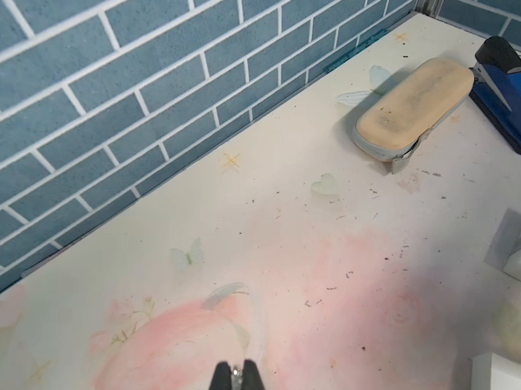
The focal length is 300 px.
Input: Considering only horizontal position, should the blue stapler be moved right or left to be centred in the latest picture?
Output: left
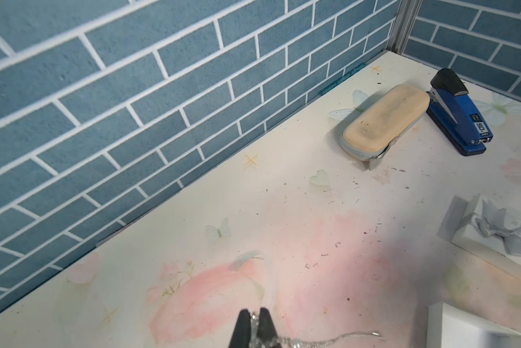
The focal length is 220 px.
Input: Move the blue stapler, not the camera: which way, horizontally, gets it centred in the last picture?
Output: left
